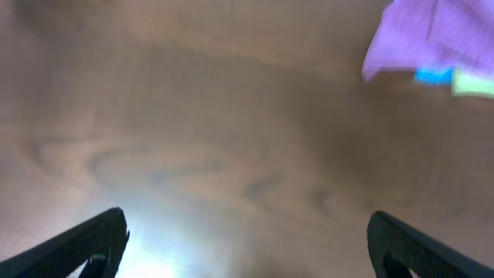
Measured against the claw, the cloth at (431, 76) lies right.
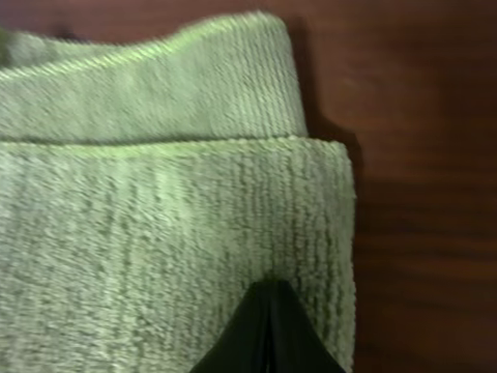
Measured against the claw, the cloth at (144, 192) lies left.
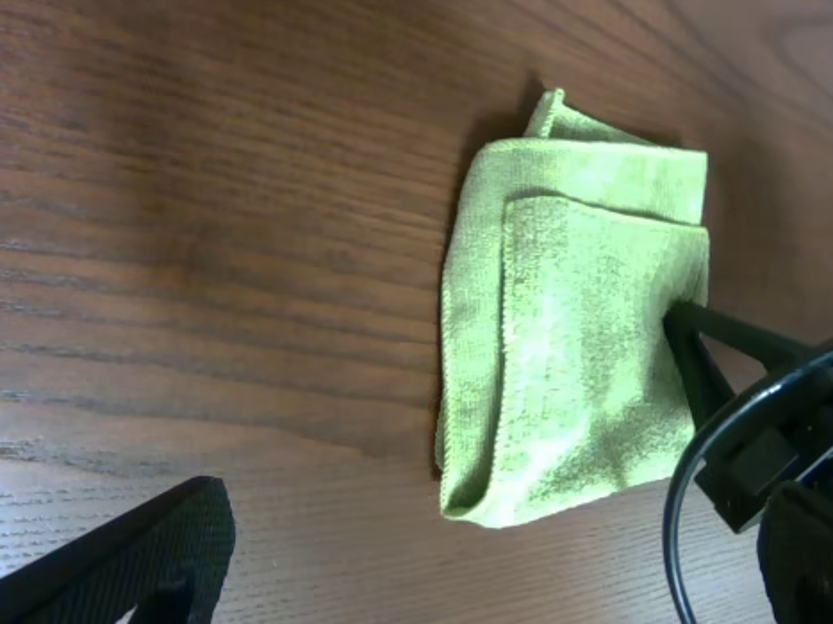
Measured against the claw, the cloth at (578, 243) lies right.
